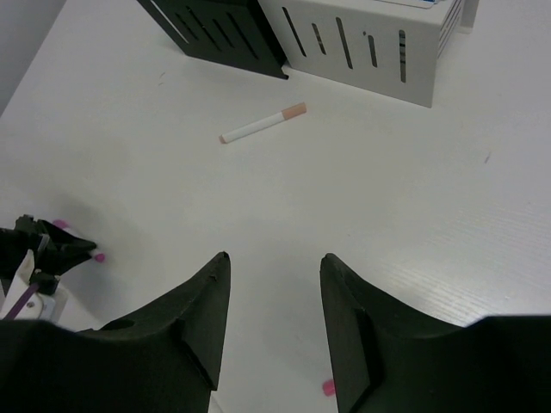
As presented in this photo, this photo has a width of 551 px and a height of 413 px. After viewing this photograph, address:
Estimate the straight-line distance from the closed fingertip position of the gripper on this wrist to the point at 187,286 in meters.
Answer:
0.052

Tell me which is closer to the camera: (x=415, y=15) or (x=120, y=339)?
(x=120, y=339)

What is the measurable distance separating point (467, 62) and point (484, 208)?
0.558ft

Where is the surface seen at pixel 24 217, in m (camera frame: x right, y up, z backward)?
(-0.312, -0.008, -0.406)

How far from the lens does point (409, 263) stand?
1.126ft

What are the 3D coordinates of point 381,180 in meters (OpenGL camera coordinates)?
(0.111, 0.034, -0.374)

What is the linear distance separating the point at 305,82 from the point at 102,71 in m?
0.385

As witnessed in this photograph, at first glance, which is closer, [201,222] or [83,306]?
[201,222]

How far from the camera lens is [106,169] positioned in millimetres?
525

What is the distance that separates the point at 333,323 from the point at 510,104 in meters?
0.356

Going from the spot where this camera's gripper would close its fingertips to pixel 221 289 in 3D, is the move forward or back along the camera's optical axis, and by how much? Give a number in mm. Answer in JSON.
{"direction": "back", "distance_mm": 28}

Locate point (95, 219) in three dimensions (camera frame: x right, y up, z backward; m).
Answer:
(-0.281, -0.014, -0.506)

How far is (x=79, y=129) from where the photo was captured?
57.2 centimetres

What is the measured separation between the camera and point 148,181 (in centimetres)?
48.9

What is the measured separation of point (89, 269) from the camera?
19.13 inches

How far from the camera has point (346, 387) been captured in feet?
0.306

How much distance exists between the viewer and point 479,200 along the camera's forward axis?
336 millimetres

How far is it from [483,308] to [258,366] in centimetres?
23.4

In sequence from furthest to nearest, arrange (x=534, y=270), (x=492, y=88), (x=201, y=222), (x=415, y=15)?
(x=201, y=222) > (x=492, y=88) > (x=534, y=270) > (x=415, y=15)

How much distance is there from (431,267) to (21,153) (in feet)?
2.302

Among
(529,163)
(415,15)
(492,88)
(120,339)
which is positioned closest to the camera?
(120,339)

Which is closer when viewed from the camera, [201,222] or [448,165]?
[448,165]

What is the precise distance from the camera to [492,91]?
358 mm

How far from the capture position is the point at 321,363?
1.138 feet

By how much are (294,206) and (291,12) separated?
8.09 inches

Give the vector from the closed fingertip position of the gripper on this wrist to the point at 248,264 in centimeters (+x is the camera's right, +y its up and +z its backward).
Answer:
(-3.7, -4.2, -25.4)

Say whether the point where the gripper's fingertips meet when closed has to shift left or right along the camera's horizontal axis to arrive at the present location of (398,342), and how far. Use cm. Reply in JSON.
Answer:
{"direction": "right", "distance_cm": 2.1}
